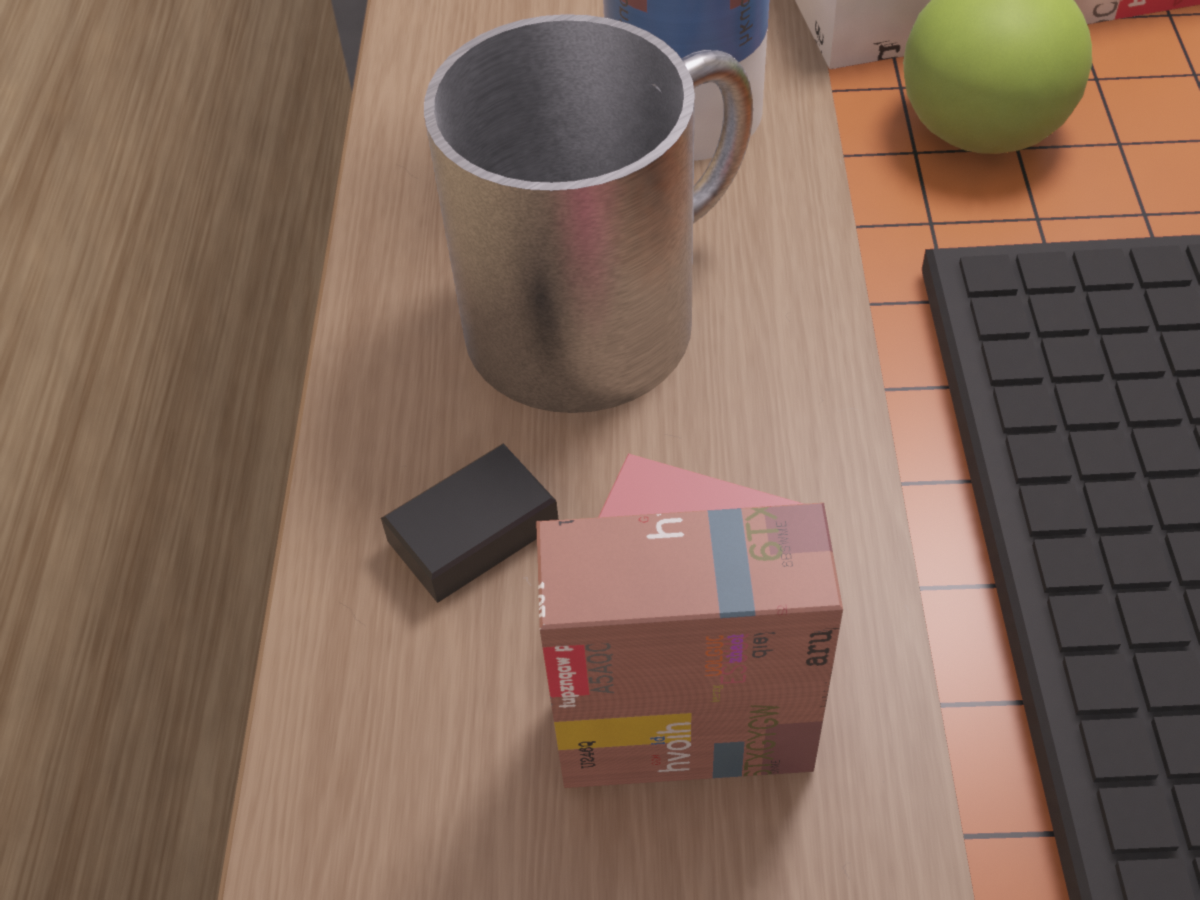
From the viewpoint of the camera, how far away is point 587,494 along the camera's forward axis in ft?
1.457

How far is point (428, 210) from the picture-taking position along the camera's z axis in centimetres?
52.6

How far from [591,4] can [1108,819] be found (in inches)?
15.49

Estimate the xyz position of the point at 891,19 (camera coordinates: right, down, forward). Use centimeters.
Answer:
(11.3, -16.7, 55.0)

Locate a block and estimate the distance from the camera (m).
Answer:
(469,521), 0.421 m

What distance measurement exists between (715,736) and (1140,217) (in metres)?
0.268

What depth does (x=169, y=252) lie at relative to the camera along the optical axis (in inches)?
40.87

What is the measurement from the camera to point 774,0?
594 mm

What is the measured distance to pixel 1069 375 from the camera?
44.2cm

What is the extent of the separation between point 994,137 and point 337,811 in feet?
1.050

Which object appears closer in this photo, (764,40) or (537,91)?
(537,91)

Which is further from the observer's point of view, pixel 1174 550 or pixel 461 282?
pixel 461 282

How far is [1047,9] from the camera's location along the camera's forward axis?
486 mm

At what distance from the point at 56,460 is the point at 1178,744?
66.5 centimetres

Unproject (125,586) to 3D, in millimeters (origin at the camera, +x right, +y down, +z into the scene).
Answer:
(-314, 90, 935)

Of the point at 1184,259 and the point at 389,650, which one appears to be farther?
the point at 1184,259

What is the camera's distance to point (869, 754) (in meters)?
0.387

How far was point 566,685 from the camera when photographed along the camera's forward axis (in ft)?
1.108
